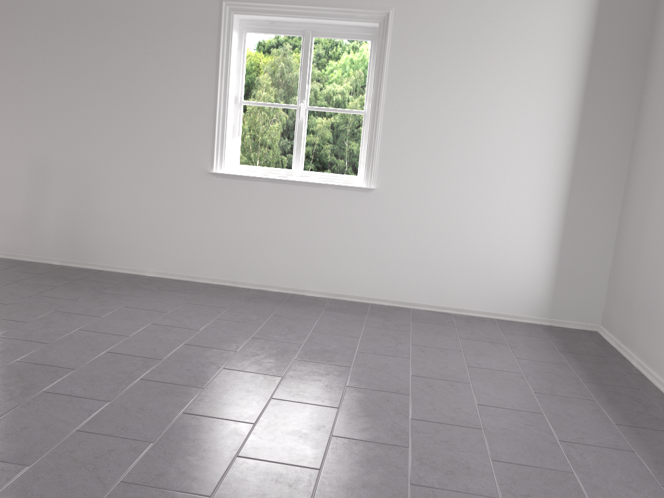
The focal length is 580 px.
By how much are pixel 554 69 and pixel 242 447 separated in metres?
3.21

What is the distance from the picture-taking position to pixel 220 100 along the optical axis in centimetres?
424

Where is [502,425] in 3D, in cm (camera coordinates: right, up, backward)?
(73, -75, -246)

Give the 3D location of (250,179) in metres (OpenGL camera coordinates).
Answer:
(-0.60, 0.52, -4.27)

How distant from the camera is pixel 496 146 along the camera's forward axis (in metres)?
4.02

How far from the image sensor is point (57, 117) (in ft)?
14.5

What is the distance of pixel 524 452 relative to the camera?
7.35ft

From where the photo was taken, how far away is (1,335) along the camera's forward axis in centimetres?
296

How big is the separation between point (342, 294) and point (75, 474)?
2683 mm

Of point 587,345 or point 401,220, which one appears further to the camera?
point 401,220

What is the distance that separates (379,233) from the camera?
13.8 ft

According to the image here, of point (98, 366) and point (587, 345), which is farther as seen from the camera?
point (587, 345)

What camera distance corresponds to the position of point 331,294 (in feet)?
14.2

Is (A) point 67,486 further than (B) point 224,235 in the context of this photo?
No

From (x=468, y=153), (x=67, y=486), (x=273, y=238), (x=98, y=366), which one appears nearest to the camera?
(x=67, y=486)

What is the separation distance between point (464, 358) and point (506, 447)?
1.02 m

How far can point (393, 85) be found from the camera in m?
4.05

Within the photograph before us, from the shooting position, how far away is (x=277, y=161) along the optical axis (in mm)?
4456

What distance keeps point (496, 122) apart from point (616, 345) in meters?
1.68

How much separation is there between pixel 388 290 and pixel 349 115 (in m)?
1.35

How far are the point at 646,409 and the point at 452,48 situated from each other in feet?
8.37

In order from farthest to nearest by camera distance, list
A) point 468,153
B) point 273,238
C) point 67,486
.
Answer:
point 273,238 > point 468,153 > point 67,486

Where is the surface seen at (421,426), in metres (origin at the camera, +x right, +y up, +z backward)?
(0.37, -0.73, -2.37)
